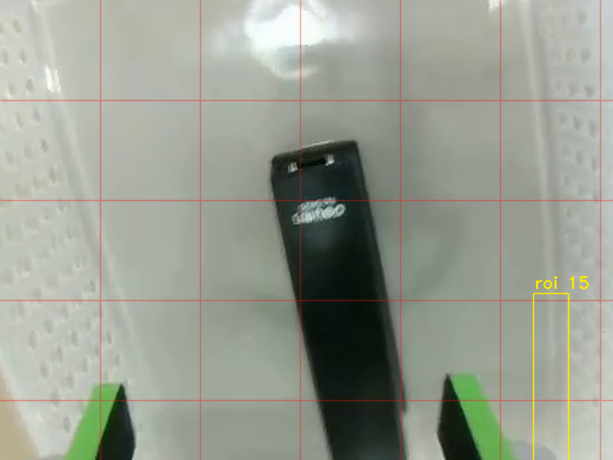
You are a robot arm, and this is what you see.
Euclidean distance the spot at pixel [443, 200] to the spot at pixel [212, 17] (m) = 0.110
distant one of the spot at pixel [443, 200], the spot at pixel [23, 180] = spot at pixel [443, 200]
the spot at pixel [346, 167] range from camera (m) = 0.181
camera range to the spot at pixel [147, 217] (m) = 0.226
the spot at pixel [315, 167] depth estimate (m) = 0.181
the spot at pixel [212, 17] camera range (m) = 0.200
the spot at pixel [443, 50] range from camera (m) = 0.199
